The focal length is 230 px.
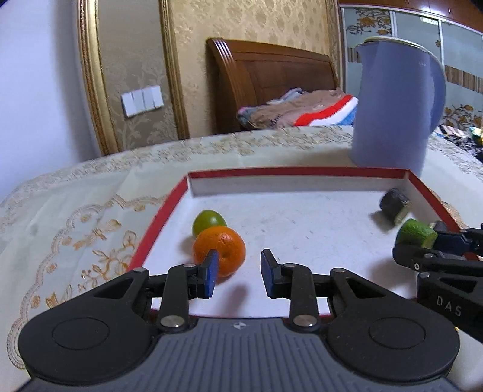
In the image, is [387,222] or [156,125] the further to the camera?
[156,125]

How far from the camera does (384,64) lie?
239 mm

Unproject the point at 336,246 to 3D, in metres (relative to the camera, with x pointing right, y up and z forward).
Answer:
(0.097, -0.045, 0.205)

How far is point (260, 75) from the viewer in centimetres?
117.8

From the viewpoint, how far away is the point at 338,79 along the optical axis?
2475 millimetres

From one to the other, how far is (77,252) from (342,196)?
34.5cm

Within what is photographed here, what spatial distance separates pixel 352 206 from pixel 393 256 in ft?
0.33

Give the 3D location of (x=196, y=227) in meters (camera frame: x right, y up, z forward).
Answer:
(-0.042, -0.026, 0.213)

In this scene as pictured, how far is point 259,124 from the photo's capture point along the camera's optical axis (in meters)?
0.98

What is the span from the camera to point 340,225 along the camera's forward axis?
229mm

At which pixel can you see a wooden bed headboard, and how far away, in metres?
(271, 81), 1.257 metres

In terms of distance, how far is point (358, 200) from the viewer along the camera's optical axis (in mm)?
261

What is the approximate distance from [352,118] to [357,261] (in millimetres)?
1386

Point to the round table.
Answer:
(75,211)

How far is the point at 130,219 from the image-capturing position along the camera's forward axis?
274 millimetres

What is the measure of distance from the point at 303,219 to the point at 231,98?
0.95m

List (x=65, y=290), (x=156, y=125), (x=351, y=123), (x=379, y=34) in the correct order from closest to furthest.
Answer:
(x=65, y=290)
(x=156, y=125)
(x=351, y=123)
(x=379, y=34)

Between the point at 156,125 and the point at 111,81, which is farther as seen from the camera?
the point at 156,125

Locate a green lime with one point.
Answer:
(208, 221)
